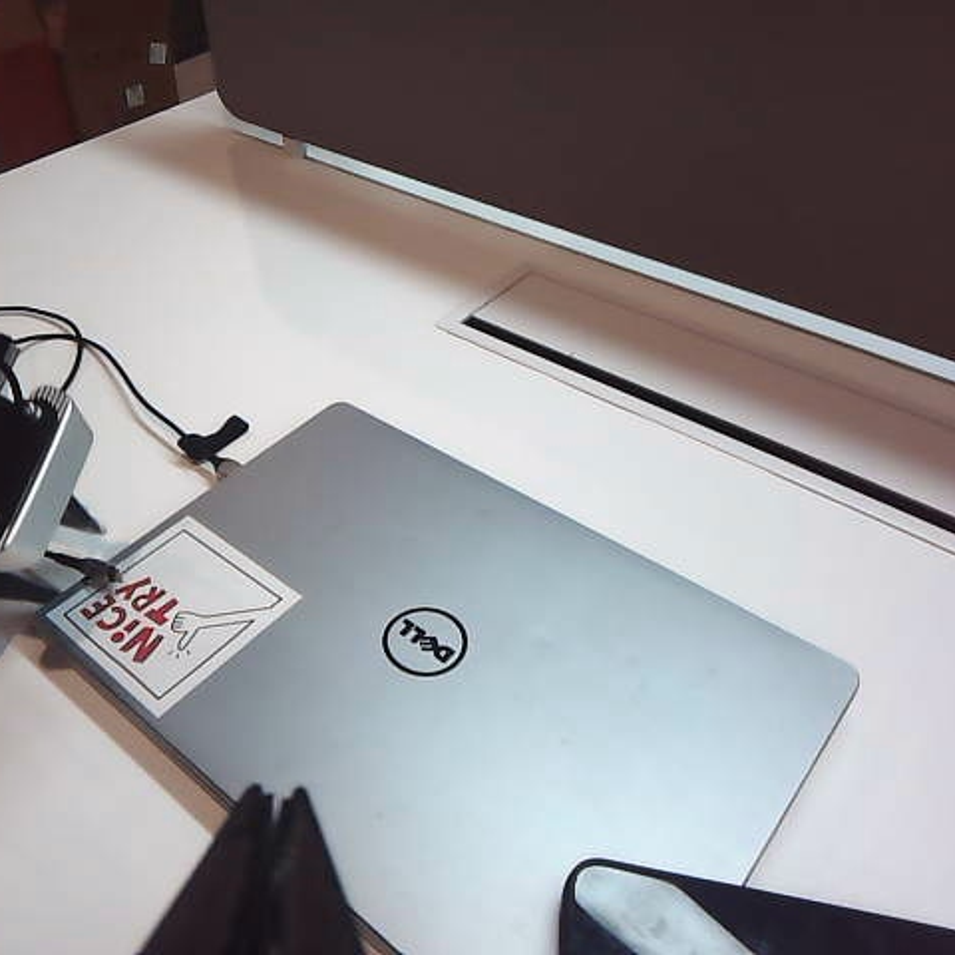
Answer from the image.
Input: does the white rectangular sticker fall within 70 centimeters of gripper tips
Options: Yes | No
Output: Yes
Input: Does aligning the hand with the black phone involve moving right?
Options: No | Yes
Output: Yes
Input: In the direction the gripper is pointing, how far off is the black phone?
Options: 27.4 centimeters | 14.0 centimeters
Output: 14.0 centimeters
